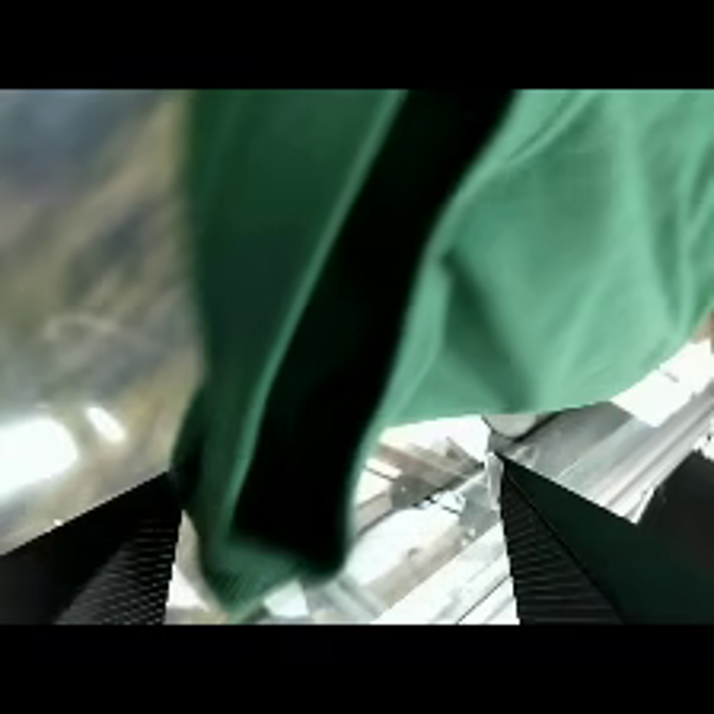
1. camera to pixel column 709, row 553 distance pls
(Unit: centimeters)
63.7 cm.
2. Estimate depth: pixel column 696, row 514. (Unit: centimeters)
63.9 cm.
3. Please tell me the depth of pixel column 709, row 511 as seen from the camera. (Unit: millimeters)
634 mm.
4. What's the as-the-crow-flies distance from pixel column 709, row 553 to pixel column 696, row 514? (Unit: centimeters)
3.3 cm.
